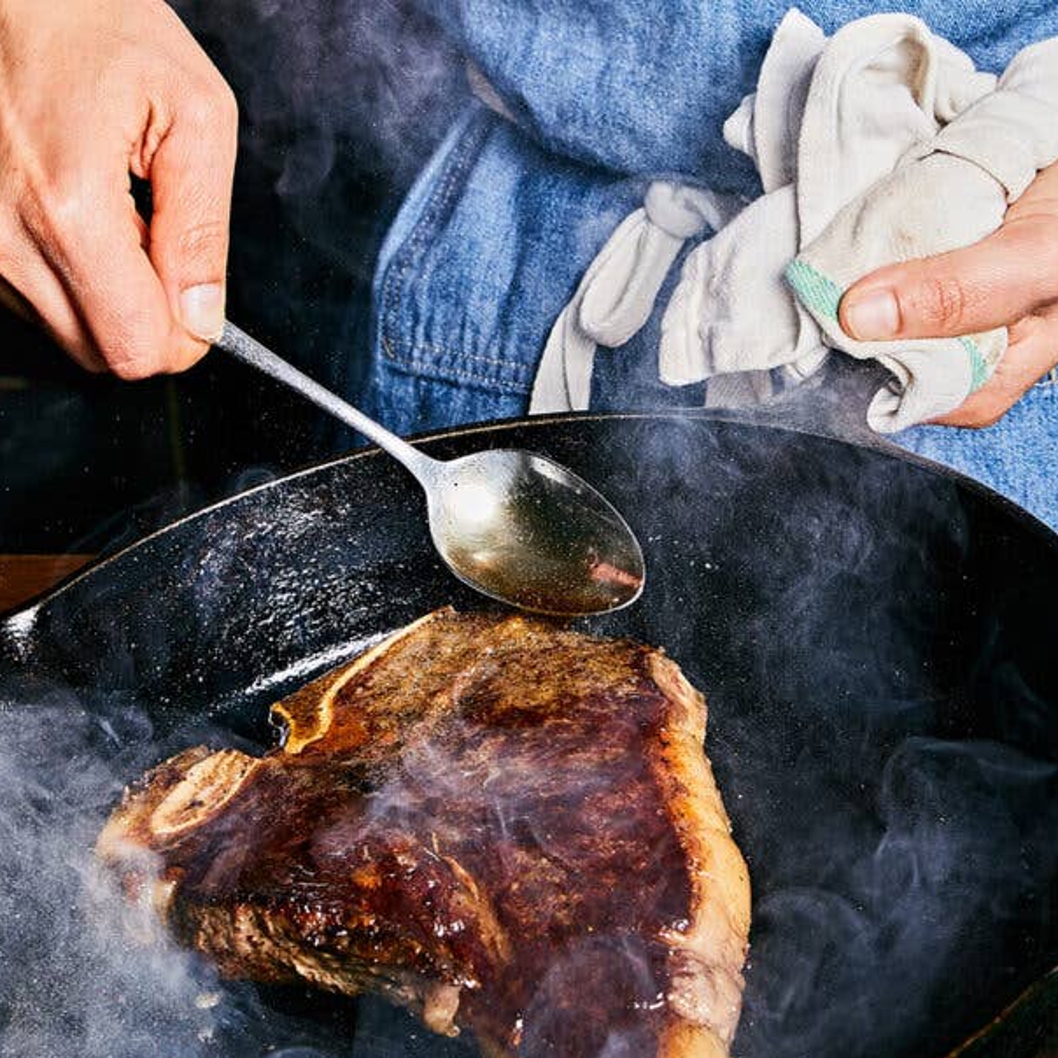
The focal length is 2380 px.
camera-to-steak at (479, 862) distance (centimetres)	55.4
the metal spoon at (498, 514) depth (centimetres)	64.2
camera range to pixel (853, 1057) (centimetres)	53.8
line length pixel (853, 1057) to the metal spoon at (498, 514) (centimetres)	18.5
pixel (556, 1055) observed depth (centimetres)	51.8
lens-to-pixel (920, 948) distance (centimetres)	55.8
